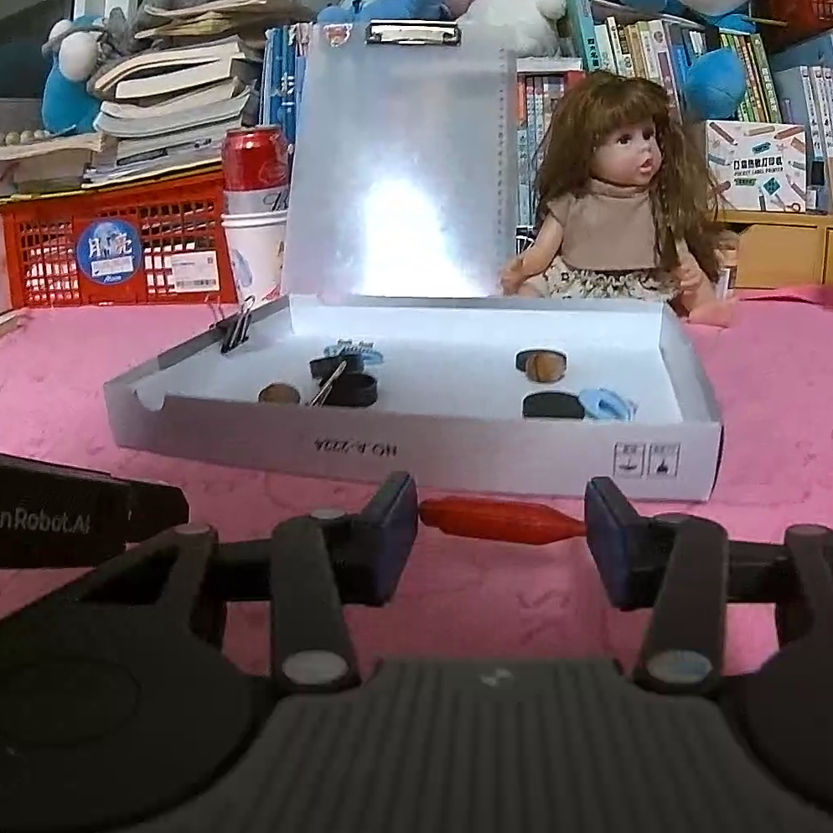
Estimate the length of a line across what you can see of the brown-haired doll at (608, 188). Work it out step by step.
True size ≈ 16.9 cm
Edges: (537, 181), (715, 200)
Size in pixels = sqrt((715 - 537)^2 + (200 - 181)^2) = 179 px
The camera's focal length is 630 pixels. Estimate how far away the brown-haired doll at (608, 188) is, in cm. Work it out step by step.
Depth = focal length * true size / size in pixels = 630 * 16.9 / 179 = 59.5 cm
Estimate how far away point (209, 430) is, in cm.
26.9
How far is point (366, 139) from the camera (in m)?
0.596
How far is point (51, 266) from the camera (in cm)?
64.0
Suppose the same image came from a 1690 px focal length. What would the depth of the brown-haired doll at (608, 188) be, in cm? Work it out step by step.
Depth = focal length * true size / size in pixels = 1690 * 16.9 / 179 = 159.6 cm
